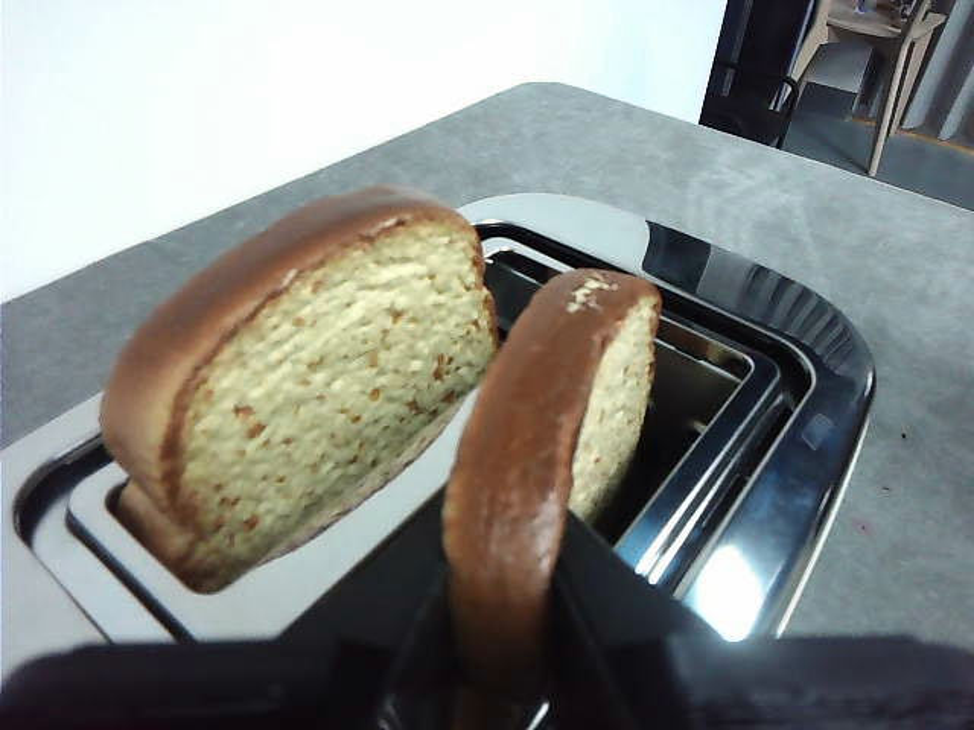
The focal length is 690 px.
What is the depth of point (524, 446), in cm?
9.2
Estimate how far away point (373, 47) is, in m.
0.642
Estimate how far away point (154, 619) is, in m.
0.129
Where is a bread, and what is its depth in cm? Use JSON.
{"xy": [309, 361], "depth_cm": 15.1}
